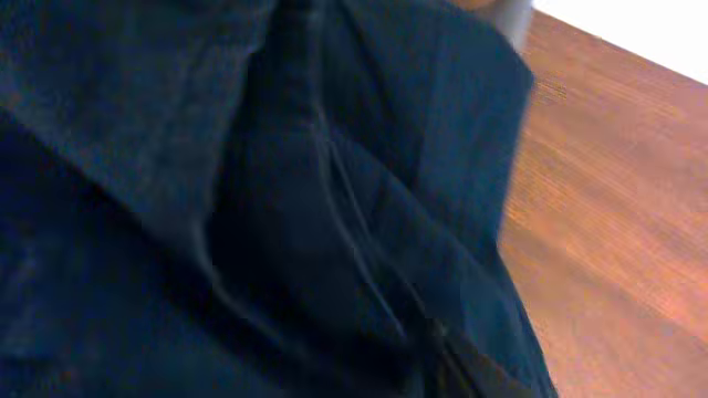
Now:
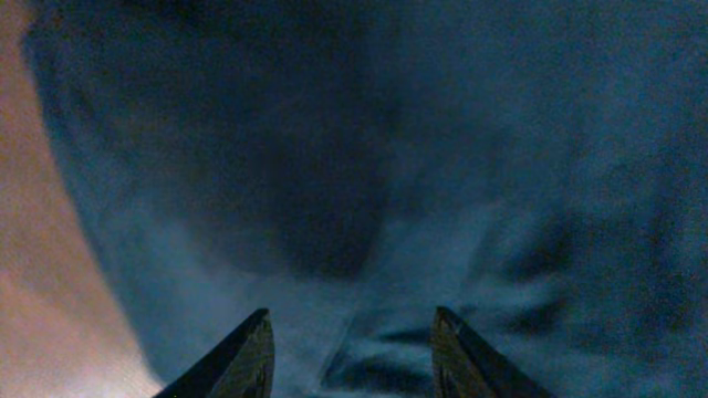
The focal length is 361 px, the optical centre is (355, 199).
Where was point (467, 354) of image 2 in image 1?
on the gripper
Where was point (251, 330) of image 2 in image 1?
on the gripper
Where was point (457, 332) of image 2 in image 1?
on the gripper
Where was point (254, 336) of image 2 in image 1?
on the gripper
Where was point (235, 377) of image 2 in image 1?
on the gripper
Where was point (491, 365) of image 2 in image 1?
on the gripper
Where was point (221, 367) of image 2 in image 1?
on the gripper
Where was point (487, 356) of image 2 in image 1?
on the gripper
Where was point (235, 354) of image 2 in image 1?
on the gripper
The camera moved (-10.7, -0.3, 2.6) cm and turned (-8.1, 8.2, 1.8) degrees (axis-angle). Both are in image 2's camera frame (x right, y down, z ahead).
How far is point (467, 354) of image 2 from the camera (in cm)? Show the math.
Same point in image 1: it moves with the camera, so can't triangulate
Depth by eye ≈ 6.9 cm
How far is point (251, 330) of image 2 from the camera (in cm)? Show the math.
Same point in image 1: it moves with the camera, so can't triangulate
Depth by eye ≈ 7.9 cm
